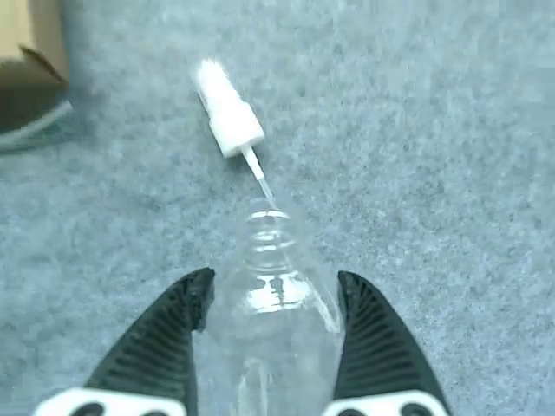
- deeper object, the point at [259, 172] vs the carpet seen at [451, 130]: carpet seen at [451, 130]
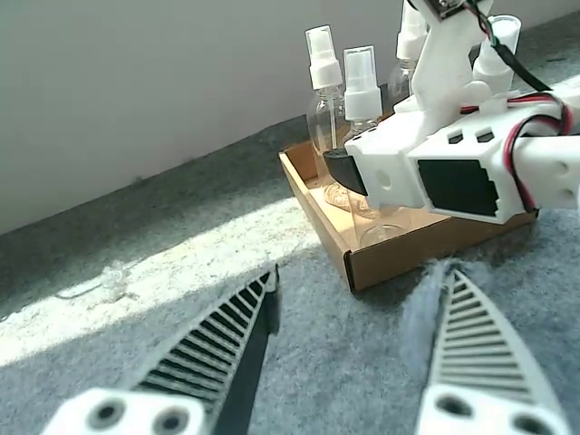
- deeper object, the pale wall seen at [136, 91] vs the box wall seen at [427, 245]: pale wall
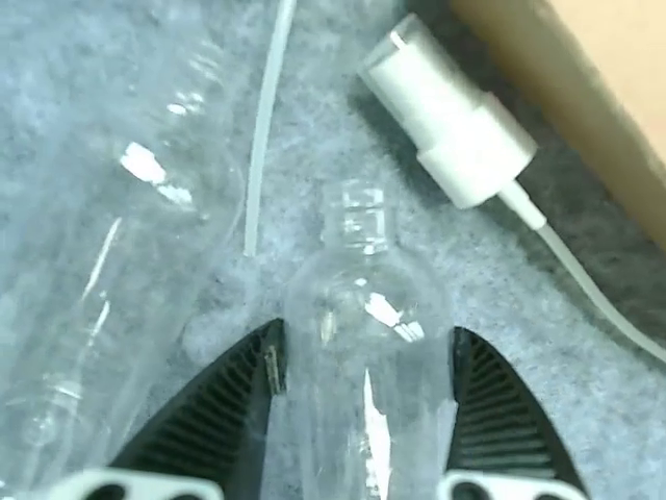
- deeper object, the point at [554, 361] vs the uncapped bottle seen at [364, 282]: point at [554, 361]
